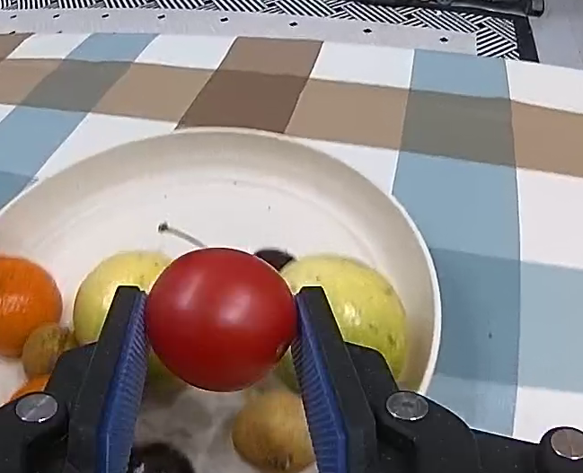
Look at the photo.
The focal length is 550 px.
Along the camera's viewing axis, pixel (505, 48) is 49.3 inches out.
Pixel (468, 121) lies at roughly 12.2 inches from the camera.
Measured in 3D, the distance from pixel (505, 48) to pixel (552, 4) is 15.5 inches.
In camera coordinates, pixel (552, 4) has a depth of 56.7 inches.
The estimated depth of pixel (366, 272) from the camera is 6.9 inches.
As for pixel (388, 307) and pixel (245, 4), the farther away is pixel (245, 4).
From the viewpoint of this photo, pixel (49, 315) is 7.8 inches away.
